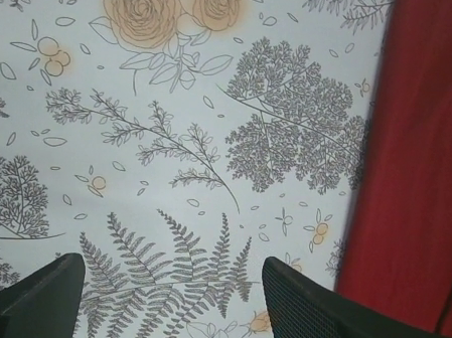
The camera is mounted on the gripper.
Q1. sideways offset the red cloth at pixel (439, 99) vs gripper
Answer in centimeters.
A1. Right 18.1 cm

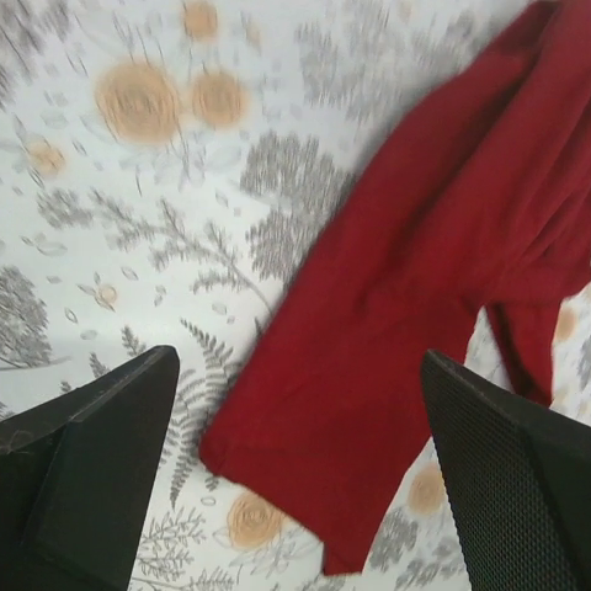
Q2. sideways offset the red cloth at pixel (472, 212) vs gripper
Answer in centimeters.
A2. Right 11.2 cm

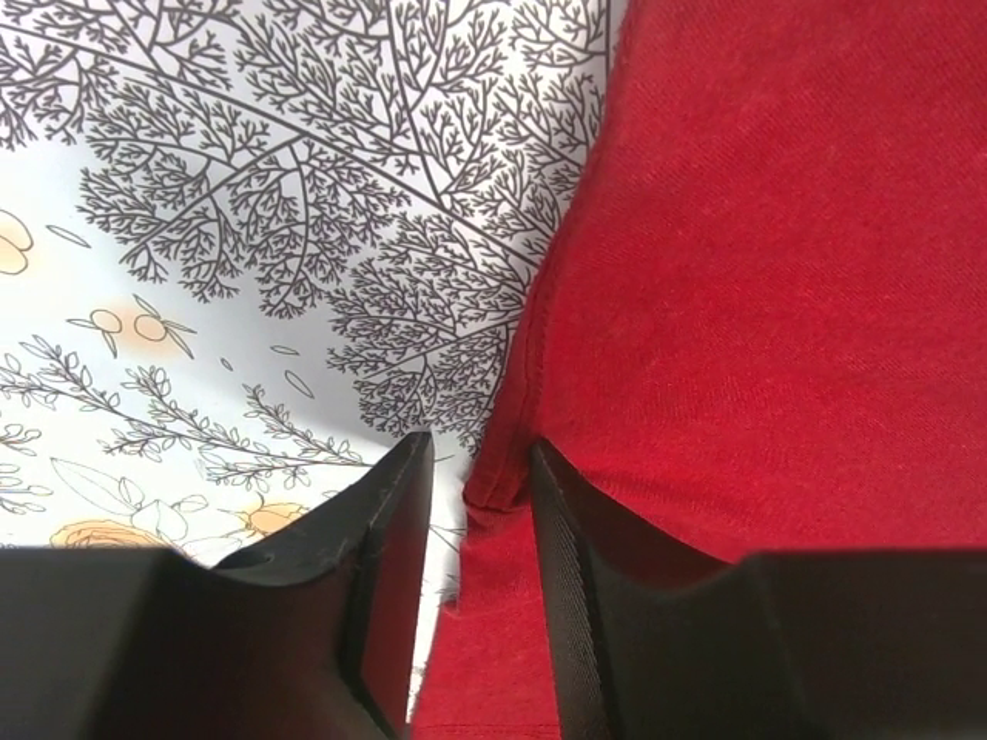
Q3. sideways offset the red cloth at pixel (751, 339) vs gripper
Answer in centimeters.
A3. Right 6.3 cm

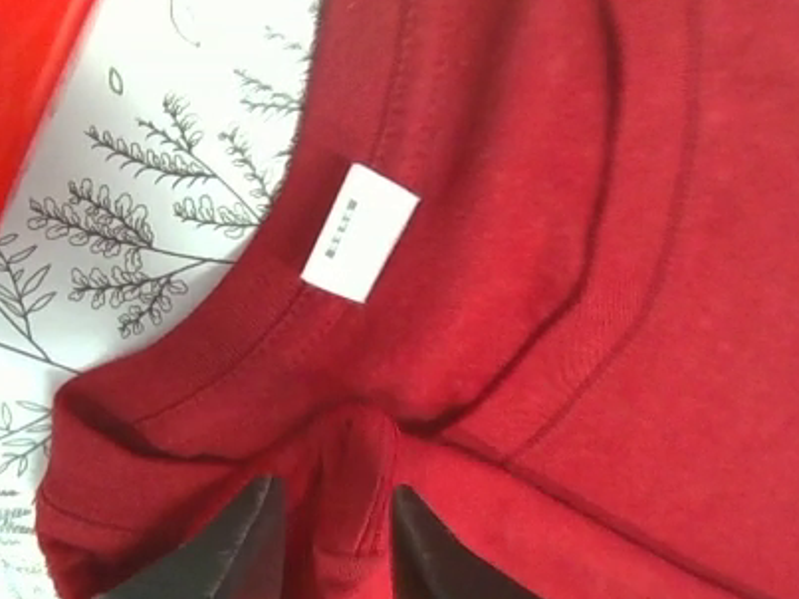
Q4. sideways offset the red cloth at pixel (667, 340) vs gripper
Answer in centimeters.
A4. Right 8.5 cm

